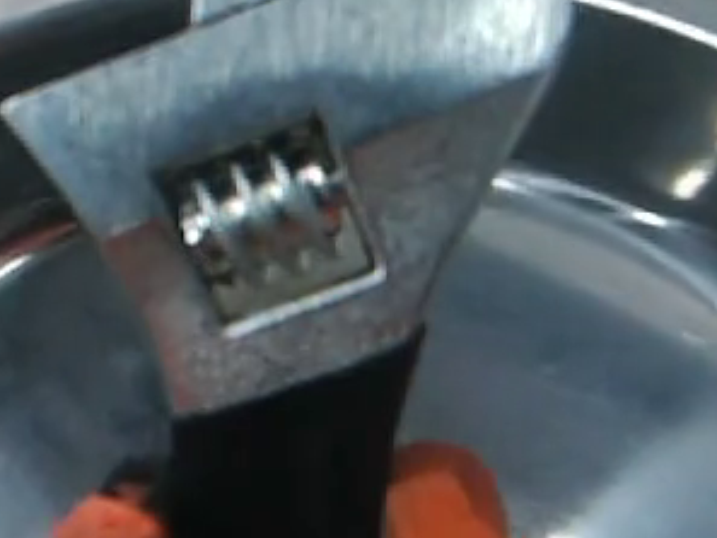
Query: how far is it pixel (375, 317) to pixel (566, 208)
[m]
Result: 0.079m.
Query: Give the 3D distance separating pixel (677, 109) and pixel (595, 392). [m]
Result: 0.043m.
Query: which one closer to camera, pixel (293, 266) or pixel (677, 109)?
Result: Pixel (293, 266).
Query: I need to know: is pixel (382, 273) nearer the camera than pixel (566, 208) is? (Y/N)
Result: Y.
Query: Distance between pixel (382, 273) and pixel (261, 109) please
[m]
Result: 0.018m.
